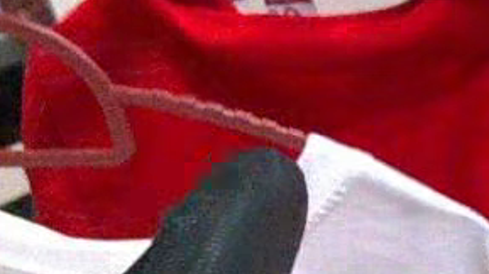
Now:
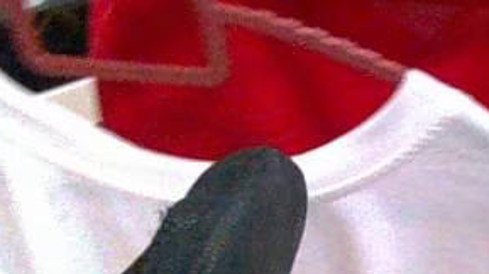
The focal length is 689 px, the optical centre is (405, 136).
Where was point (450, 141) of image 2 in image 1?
[356, 199]
